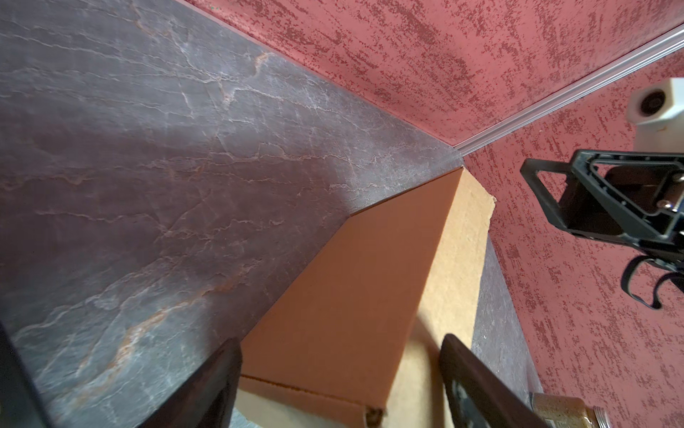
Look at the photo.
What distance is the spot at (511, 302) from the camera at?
That's 65.9 cm.
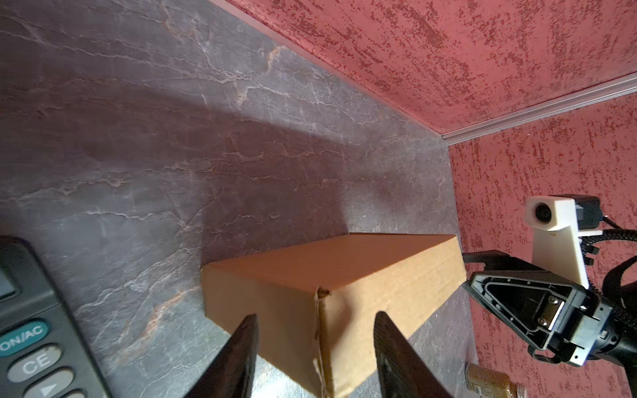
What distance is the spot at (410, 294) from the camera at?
That's 13.9 cm.
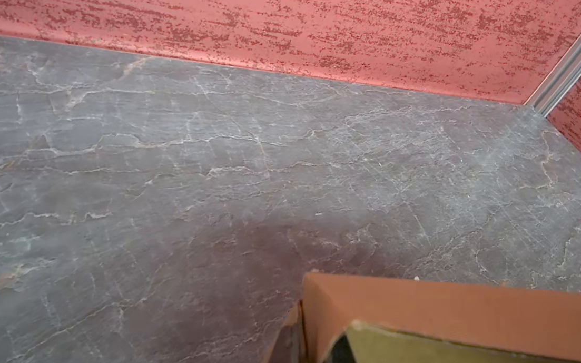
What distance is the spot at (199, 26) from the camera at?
That's 42.0 cm.
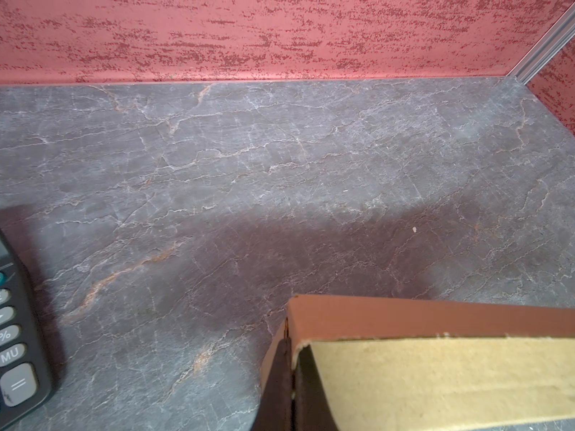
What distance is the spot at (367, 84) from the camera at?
That's 43.4 cm.
